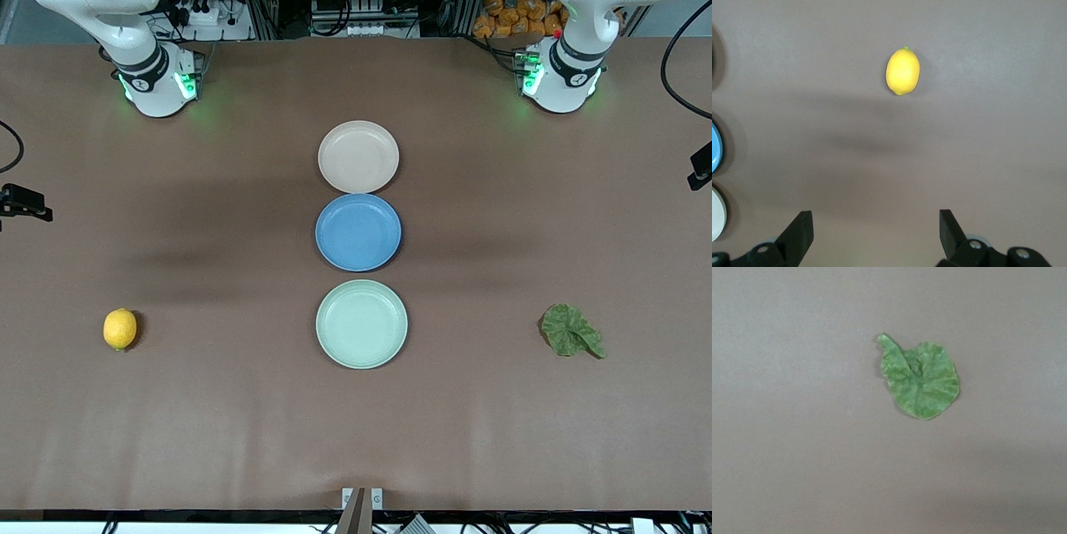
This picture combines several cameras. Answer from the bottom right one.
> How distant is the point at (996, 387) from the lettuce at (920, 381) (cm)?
11.8 cm
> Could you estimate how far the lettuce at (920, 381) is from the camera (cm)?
60.7 cm
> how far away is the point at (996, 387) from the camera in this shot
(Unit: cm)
61.0 cm
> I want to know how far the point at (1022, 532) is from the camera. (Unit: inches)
24.1 in
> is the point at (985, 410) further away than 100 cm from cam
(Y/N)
N
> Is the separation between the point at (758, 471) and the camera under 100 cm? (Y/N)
Y
